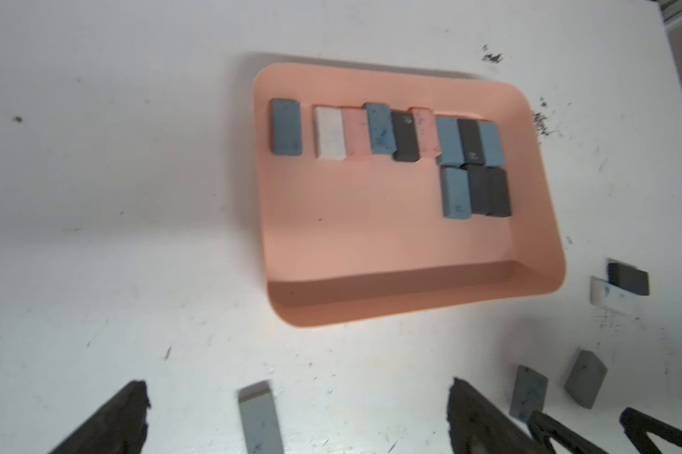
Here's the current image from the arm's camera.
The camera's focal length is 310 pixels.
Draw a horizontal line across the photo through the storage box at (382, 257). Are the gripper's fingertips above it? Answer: no
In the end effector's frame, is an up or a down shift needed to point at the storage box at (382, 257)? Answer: down
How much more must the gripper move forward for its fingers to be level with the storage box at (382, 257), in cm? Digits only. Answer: 16.8
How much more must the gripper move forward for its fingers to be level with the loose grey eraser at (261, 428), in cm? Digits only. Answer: 7.0
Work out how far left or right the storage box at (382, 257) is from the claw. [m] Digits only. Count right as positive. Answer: 0.077
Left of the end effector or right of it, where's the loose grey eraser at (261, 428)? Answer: left
